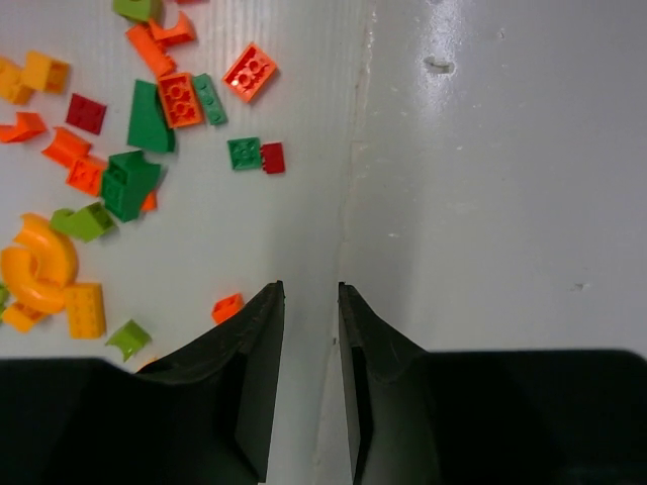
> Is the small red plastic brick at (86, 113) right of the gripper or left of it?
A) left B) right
A
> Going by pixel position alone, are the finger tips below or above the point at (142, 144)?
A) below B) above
A
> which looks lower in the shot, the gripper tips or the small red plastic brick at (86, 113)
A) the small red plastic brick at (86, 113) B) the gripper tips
B
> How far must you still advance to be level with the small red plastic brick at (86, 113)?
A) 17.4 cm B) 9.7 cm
B
